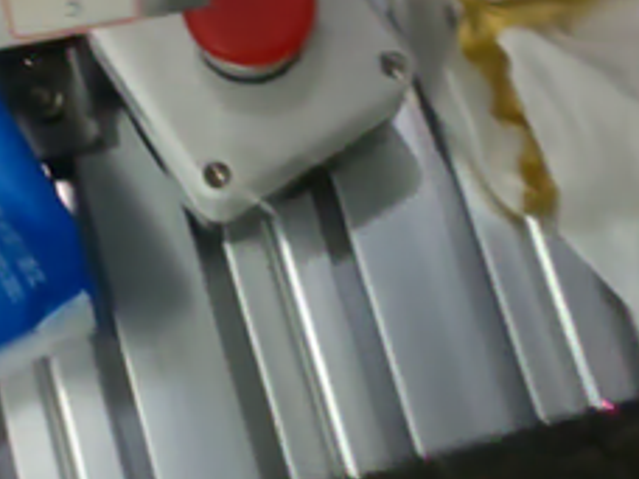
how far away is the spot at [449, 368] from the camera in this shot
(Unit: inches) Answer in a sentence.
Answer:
It's 15.7 in away.
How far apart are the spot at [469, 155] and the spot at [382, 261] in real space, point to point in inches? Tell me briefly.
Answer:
1.7 in or so.
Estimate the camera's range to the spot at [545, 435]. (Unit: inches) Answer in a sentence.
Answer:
I'd say 15.5 in.
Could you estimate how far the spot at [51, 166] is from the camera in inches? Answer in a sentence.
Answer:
The depth is 15.8 in.
